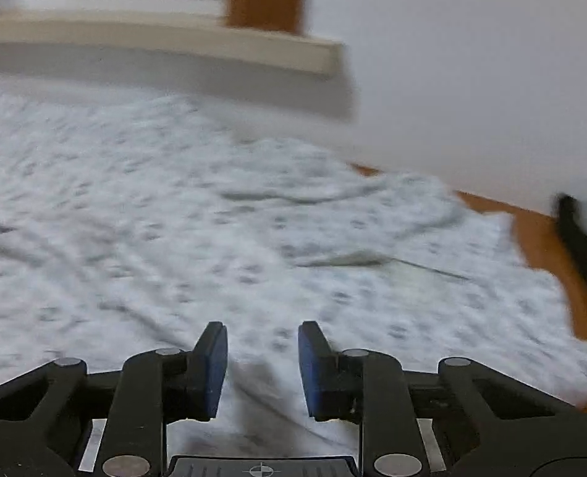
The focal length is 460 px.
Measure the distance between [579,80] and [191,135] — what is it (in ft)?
1.170

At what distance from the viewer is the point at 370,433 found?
65mm

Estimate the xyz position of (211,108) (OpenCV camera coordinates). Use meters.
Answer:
(-0.080, -0.128, 0.439)

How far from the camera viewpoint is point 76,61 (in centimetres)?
45.0

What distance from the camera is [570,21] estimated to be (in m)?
0.322

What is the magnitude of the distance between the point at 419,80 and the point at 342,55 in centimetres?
7.2

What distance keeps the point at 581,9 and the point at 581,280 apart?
0.235m

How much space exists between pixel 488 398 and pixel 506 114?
1.192ft

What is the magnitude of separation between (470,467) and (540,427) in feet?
0.052

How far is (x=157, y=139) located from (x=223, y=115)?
9.2cm

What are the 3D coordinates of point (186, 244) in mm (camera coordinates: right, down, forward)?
(-53, 3, 226)

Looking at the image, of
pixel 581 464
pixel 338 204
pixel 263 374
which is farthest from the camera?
pixel 338 204

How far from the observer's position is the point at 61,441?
0.206 feet

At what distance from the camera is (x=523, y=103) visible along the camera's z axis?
36.7cm

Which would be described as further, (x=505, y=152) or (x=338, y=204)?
(x=505, y=152)

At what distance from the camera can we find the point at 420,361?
200mm

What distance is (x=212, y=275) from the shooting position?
216 mm

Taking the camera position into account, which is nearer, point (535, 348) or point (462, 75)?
point (535, 348)

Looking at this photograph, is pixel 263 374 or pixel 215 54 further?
pixel 215 54

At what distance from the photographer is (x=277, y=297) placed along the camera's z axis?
0.208 m

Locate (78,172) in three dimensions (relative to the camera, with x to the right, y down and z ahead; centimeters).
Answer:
(-15.6, -4.8, 30.9)

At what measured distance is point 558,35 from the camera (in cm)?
33.1

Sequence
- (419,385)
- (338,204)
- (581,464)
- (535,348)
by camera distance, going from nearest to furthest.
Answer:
(581,464) < (419,385) < (535,348) < (338,204)
